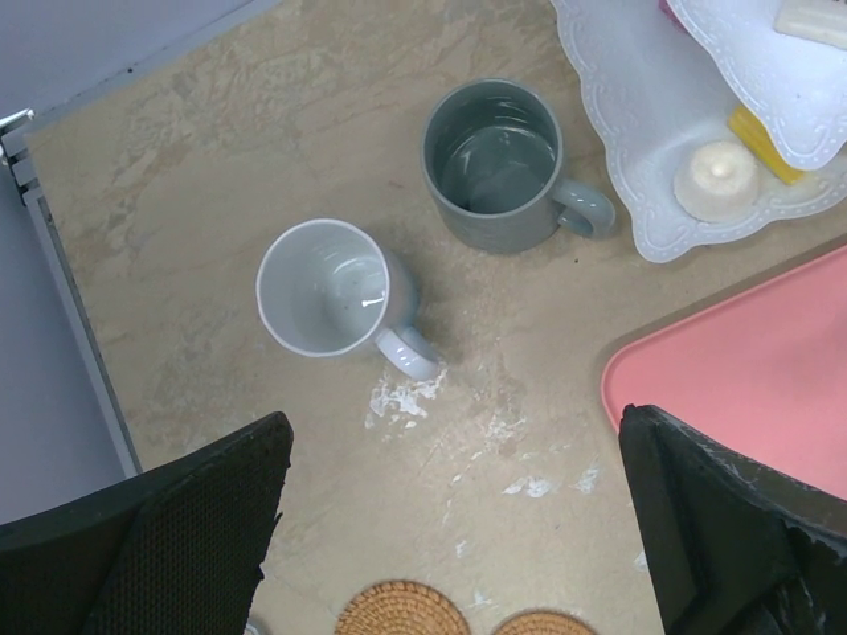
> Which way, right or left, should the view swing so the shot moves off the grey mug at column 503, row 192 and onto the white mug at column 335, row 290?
Left.
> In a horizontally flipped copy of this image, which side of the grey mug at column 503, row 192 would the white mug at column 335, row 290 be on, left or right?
Right.
